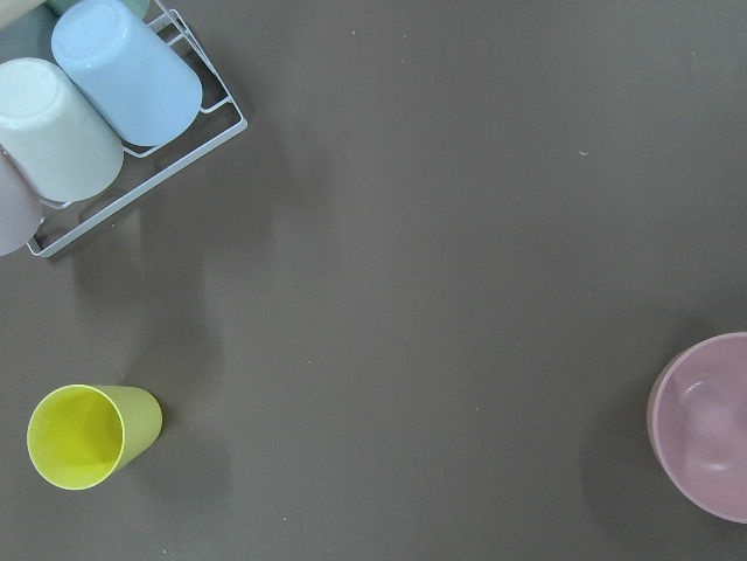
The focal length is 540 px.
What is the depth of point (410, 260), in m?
0.464
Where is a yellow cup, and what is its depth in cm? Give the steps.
Position in the image: (86, 429)
Edges: (94, 386), (94, 485)
Apparent size = 485 - 386 = 99 px
Physical size ≈ 7.6 cm
Distance from the camera = focal length * physical size / apparent size = 540 * 7.6 / 99 = 41.5 cm
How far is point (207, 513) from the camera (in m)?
0.456
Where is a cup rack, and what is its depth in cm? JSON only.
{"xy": [148, 166], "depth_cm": 48.7}
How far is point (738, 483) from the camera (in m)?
0.412
